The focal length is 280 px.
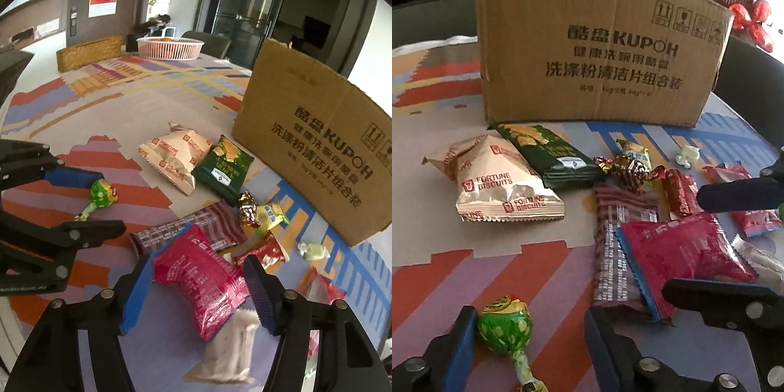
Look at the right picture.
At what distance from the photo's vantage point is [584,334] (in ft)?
0.391

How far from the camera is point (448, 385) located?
5.6cm

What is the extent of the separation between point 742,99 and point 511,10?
2.380 ft

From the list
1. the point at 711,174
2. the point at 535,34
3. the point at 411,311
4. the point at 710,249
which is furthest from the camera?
the point at 711,174

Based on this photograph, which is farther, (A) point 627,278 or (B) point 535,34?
(B) point 535,34

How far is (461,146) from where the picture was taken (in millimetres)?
153

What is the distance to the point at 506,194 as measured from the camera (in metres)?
0.142

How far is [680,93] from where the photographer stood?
0.852ft

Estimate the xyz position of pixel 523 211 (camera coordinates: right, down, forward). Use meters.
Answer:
(-0.035, 0.008, 0.146)

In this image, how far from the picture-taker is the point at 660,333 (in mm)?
126

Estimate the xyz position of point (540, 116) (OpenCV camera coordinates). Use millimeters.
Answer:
(-40, -73, 241)

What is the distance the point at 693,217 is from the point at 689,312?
0.054m

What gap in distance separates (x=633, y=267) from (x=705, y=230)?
4.6cm

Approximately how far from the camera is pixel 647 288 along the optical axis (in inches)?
5.15

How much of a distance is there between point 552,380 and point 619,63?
0.771 ft

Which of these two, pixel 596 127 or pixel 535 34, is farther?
pixel 596 127

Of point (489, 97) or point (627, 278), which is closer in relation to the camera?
point (627, 278)

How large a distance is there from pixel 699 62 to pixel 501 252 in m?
0.248

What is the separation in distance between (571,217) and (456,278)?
78 mm

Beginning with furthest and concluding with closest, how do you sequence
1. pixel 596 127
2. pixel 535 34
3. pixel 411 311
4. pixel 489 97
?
pixel 596 127 > pixel 489 97 > pixel 535 34 > pixel 411 311

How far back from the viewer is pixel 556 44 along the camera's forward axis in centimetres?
19.6

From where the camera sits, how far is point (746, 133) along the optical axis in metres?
0.352

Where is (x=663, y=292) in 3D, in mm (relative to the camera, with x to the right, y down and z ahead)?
(36, 43, 119)
